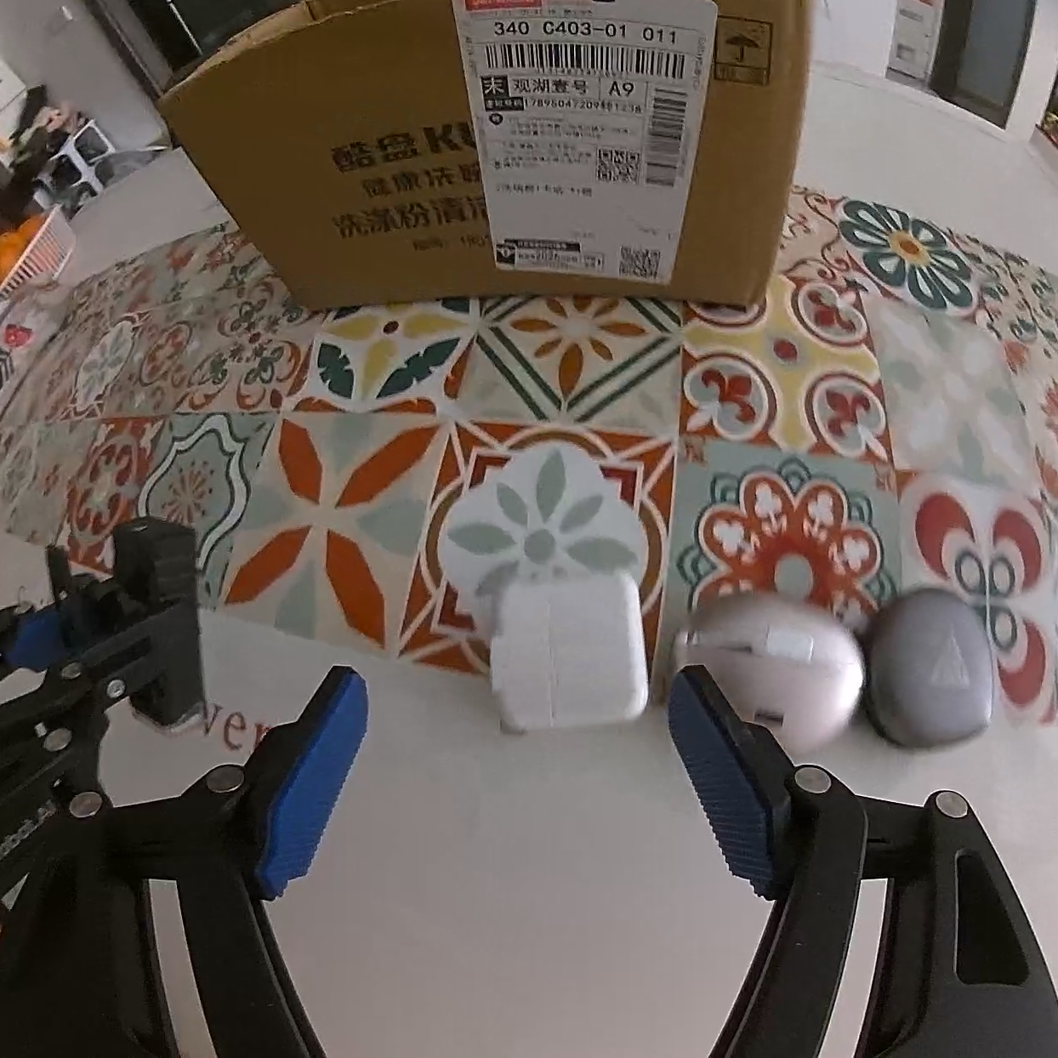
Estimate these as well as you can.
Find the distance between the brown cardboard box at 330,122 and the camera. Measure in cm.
around 14 centimeters
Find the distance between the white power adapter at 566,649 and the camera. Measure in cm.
around 15 centimeters
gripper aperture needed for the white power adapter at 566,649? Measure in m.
around 0.04 meters
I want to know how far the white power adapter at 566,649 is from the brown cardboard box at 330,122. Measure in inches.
around 8 inches
